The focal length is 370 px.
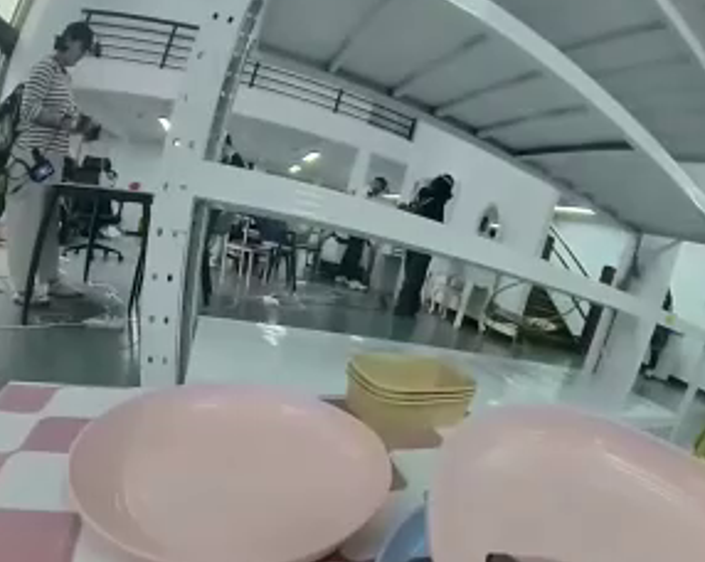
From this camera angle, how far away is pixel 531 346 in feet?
12.979

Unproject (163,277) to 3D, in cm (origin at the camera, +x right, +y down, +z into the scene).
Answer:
(-26.5, -1.3, 53.4)

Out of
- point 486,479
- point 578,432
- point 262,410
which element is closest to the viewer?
point 486,479

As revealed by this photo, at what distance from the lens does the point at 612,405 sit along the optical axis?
3.802ft

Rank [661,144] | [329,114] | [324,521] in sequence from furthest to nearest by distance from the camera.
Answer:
[329,114]
[661,144]
[324,521]

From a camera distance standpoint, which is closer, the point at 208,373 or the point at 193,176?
the point at 193,176

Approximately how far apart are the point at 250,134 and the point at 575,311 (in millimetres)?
5220

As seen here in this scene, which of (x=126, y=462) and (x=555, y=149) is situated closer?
(x=126, y=462)

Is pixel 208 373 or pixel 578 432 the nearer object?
pixel 578 432

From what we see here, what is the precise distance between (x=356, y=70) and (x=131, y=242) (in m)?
4.102

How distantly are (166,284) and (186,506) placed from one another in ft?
1.171

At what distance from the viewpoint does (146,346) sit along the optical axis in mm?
537

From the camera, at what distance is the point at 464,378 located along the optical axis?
49.2 cm

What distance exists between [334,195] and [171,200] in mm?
227

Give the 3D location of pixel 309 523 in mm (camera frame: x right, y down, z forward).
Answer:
(-40, 173, 240)

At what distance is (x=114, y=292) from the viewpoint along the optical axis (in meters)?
2.797

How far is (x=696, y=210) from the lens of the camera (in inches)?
37.72

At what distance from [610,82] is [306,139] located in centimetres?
522.1

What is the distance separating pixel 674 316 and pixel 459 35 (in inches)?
43.81

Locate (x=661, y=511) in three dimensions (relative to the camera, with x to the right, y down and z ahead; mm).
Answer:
(175, 127, 136)

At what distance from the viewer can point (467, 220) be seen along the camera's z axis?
4.911 meters

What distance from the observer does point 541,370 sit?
1.448 m

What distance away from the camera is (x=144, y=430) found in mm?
304
